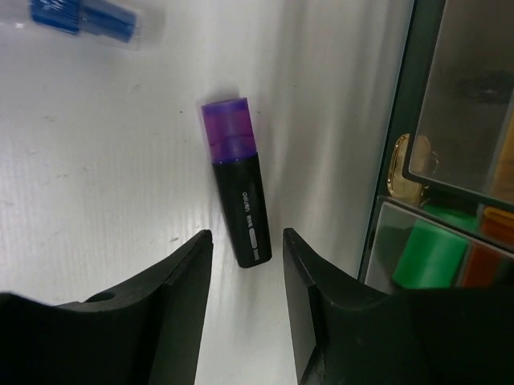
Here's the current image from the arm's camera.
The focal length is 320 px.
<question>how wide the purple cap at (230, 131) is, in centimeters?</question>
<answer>2.5</answer>
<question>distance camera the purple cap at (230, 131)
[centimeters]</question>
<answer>17.2</answer>
